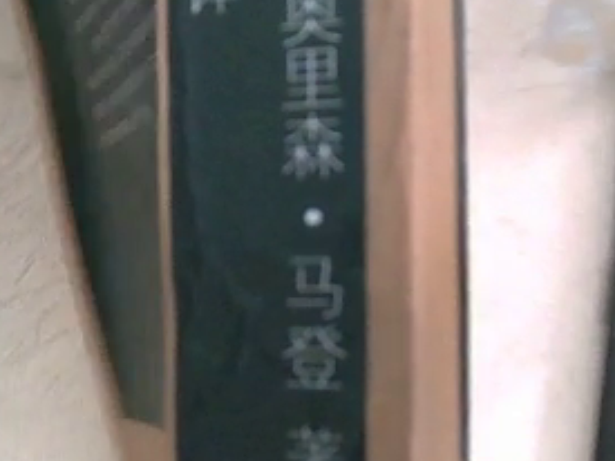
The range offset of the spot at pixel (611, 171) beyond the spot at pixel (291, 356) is 26.6 cm.
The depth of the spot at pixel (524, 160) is 29.4 cm.
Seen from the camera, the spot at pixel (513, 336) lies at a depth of 28.3 cm.
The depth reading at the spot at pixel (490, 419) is 27.5 cm.
